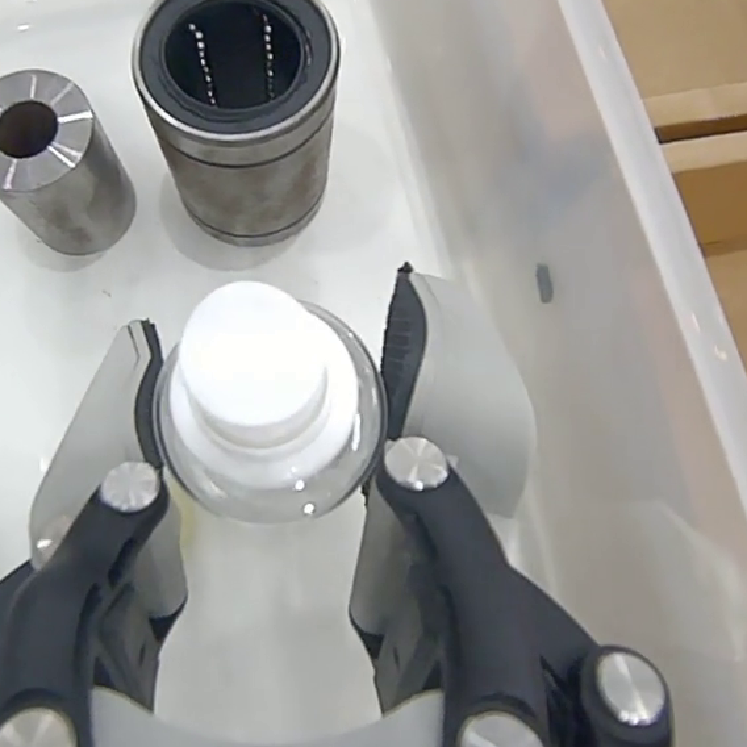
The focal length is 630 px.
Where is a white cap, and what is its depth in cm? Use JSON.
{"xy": [253, 392], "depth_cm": 9.0}
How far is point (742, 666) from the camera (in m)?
0.11
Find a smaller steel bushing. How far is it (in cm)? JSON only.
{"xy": [42, 176], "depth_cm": 16.9}
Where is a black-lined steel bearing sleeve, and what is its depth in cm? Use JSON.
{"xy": [242, 119], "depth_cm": 14.9}
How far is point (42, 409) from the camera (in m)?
0.21
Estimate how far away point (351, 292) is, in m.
0.21
